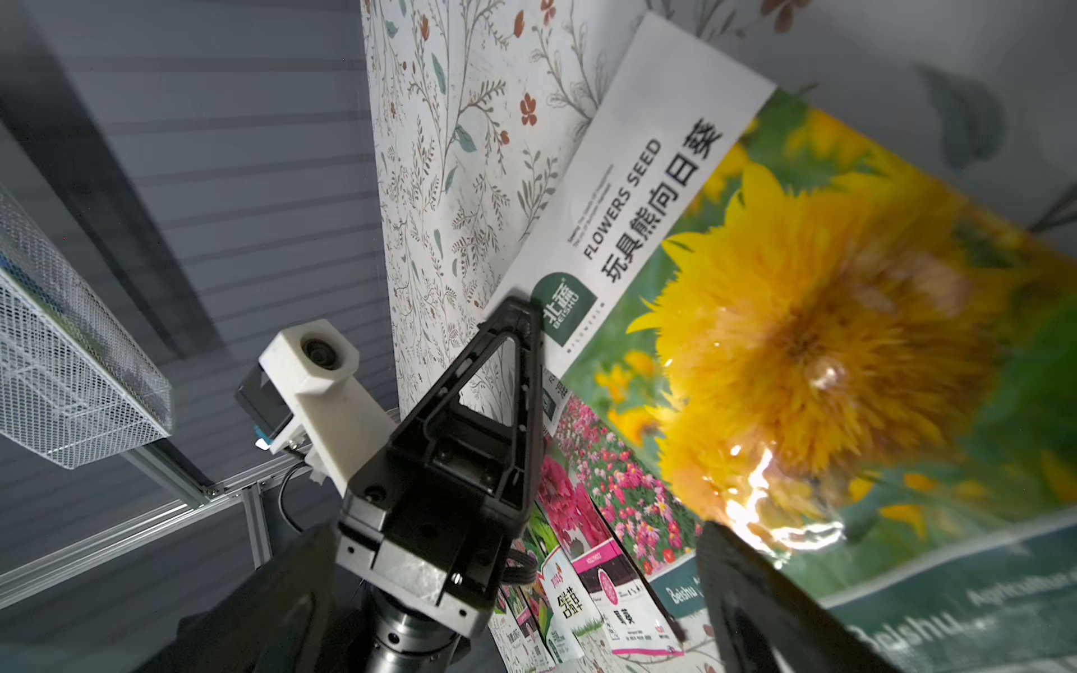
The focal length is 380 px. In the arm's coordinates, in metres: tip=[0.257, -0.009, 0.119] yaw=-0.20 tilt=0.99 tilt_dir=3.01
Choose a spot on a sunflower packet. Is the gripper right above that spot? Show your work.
Sunflower packet: at (815, 348)
Going straight down, the gripper lands at: (712, 420)
Offset right in the image ≈ 0.016 m
Offset up in the image ≈ 0.033 m
Image right, in the arm's axes = (cos(yaw), sin(yaw)) = (cos(-0.20), sin(-0.20)) = (0.980, -0.199)
Image up, in the arm's axes = (-sin(yaw), cos(yaw)) = (0.199, 0.980)
Move = offset right × image right + offset up × image up = 0.016 × (0.980, -0.199) + 0.033 × (0.199, 0.980) = (0.022, 0.029) m
Goal = tip + move = (0.257, -0.009) + (0.022, 0.029) = (0.279, 0.020) m
Distance to move = √(0.022² + 0.029²) = 0.036 m
Lined up (within 0.02 m)? 0.036 ≥ 0.02, so no
